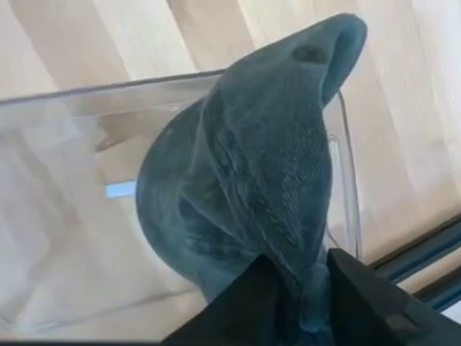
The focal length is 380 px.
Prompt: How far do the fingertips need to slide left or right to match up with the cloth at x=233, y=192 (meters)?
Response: Left 0.020m.

